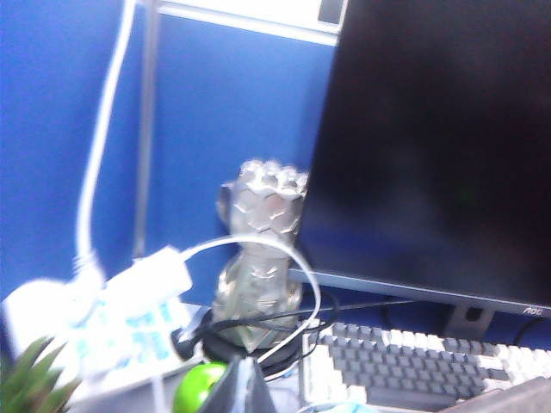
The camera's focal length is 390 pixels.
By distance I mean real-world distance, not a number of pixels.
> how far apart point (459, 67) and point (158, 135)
383mm
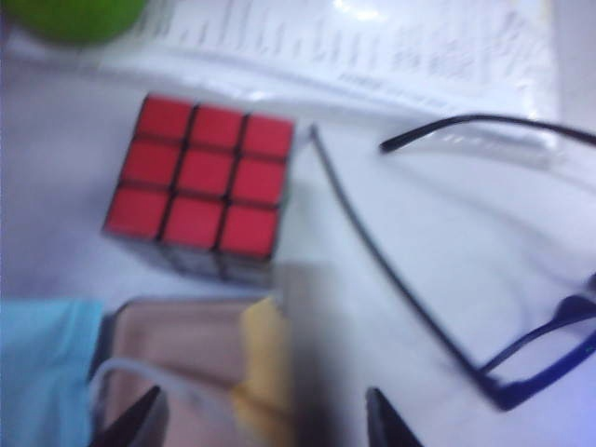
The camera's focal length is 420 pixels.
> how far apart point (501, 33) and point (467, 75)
38mm
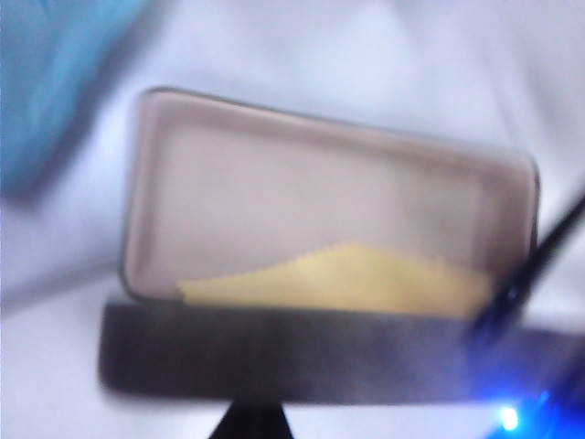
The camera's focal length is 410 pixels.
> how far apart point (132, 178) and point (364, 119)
90mm
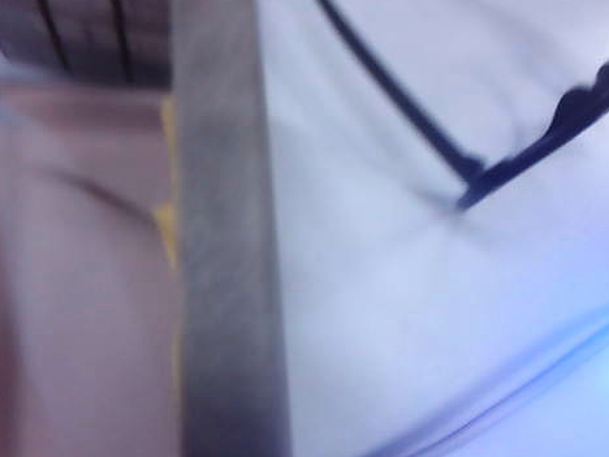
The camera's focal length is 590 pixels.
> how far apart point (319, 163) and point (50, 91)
88mm
